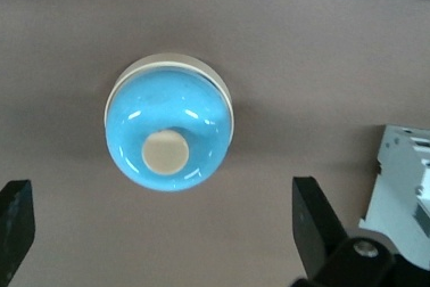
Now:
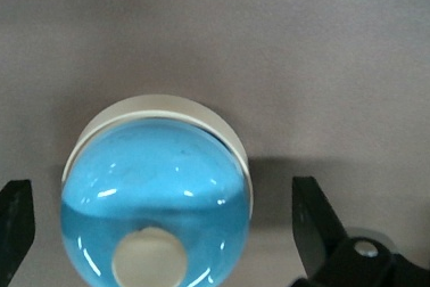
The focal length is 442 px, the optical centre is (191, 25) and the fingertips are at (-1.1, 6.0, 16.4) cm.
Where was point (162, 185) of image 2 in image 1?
[173, 106]
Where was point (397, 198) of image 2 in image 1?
[336, 126]
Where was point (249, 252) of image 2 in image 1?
[225, 165]
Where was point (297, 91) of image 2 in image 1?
[264, 50]
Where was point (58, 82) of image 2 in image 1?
[101, 44]
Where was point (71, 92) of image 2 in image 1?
[109, 51]
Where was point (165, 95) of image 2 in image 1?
[174, 53]
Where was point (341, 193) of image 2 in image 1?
[297, 122]
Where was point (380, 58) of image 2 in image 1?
[320, 27]
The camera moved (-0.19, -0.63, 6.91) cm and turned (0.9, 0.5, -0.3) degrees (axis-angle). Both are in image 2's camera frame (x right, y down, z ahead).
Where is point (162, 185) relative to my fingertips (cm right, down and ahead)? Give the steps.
Same point in image 1: (173, 106)
Lens distortion: small
Corrected for the turn = (173, 106) rotated by (-0.9, -0.5, 0.3) degrees = (169, 113)
Shift in y = 113 - 185 = -72 px
Pixels from centre = 113 - 25 = 88 px
Depth = (focal length * move down - pixels from centre * move ahead) / shift = (442 * (-0.63) - 88 * 6.91) / (-72) = (-278.46 - 608.08) / (-72) = -886.54 / (-72) = 12.3 cm
Right of the camera = (x - centre x) * depth / focal length = (162 - 191) * 12.3 / 442 = -0.8 cm
Down from the camera = (y - centre y) * depth / focal length = (185 - 25) * 12.3 / 442 = 4.5 cm
From the fingertips = (right, down, depth) - fingertips = (-0.8, 4.5, 12.3) - (-1.1, 6.0, 16.4) = (0.3, -1.5, -4.1) cm
Between the fingers? no
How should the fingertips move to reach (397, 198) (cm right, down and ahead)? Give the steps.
Same point in image 1: (336, 126)
Lens distortion: small
Corrected for the turn = (336, 126) rotated by (-0.9, -0.5, 0.3) degrees = (332, 134)
Shift in x = 332 - 397 = -65 px
Pixels from centre = 332 - 191 = 141 px
Depth = (focal length * move right - pixels from centre * move ahead) / shift = (442 * (-0.19) - 141 * 6.91) / (-65) = (-83.98 - 974.31) / (-65) = -1058.29 / (-65) = 16.3 cm
Right of the camera ~ 7.7 cm
Down from the camera ~ 6.5 cm
From the fingertips = (right, down, depth) - fingertips = (7.7, 6.5, 16.3) - (-1.1, 6.0, 16.4) = (8.8, 0.5, -0.1) cm
Between the fingers? no
